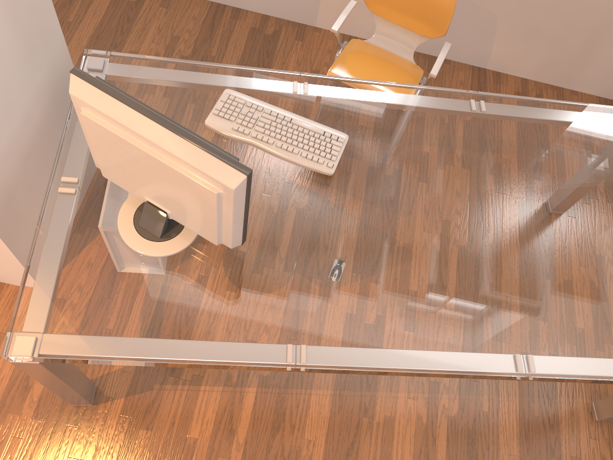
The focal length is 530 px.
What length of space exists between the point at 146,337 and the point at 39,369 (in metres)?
0.34

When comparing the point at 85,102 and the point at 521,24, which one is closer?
the point at 85,102

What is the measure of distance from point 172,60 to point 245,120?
380mm

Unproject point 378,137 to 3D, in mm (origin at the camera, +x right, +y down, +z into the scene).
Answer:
(255, -327, 1879)

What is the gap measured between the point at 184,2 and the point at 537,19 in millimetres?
1982

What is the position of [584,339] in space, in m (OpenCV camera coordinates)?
(0.85, 0.34, 1.63)

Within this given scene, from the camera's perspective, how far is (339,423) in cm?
213

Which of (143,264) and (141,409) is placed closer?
(143,264)

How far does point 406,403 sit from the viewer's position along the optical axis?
2209mm

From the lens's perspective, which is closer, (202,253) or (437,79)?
(202,253)

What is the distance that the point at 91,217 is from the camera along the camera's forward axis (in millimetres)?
1582

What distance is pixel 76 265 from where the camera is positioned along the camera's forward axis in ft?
4.95

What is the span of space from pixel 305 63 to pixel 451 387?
1887 mm

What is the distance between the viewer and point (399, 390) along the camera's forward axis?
2.23m

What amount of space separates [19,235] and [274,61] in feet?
5.53

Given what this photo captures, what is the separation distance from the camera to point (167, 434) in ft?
6.64

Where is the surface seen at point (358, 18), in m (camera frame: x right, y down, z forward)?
(0.30, -1.22, 3.06)

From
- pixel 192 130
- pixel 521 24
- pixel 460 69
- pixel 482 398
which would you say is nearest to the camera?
pixel 192 130

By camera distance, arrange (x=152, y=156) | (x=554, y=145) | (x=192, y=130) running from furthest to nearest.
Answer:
(x=554, y=145), (x=192, y=130), (x=152, y=156)

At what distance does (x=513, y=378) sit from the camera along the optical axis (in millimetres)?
1567

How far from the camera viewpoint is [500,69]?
3.19 meters

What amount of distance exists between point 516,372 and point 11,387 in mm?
1809

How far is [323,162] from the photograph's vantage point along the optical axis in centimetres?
177
